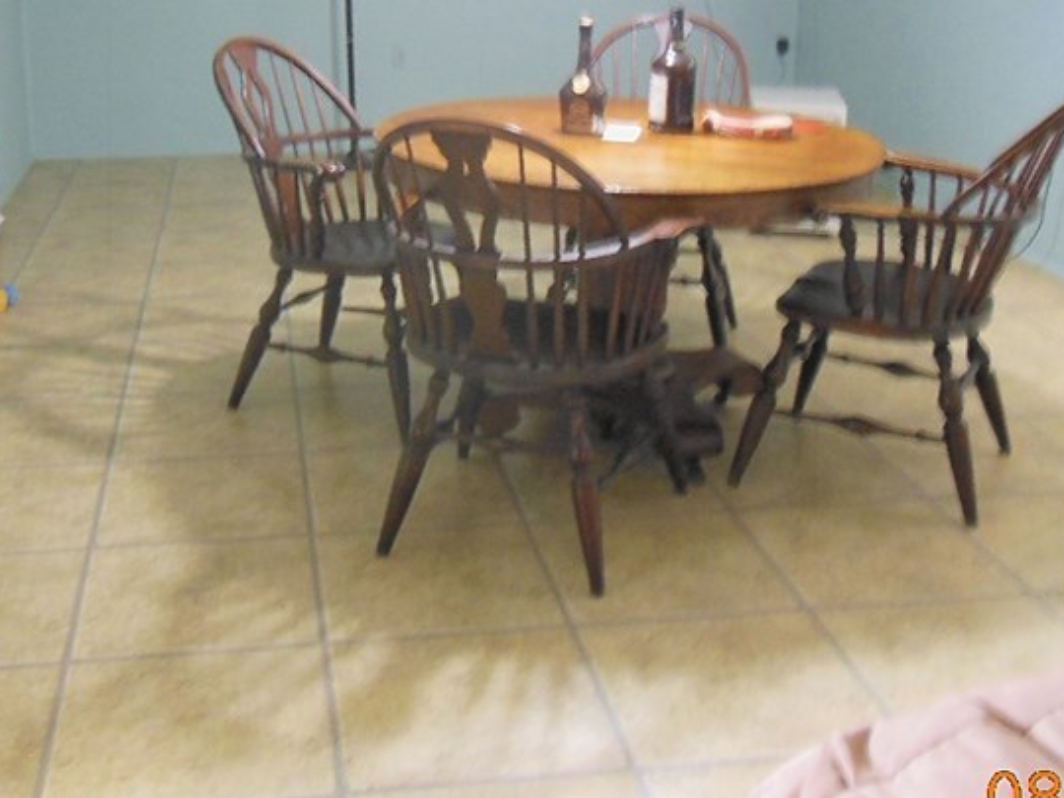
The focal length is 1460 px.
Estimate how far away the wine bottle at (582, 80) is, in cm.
371.6
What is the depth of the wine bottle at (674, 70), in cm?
370.5
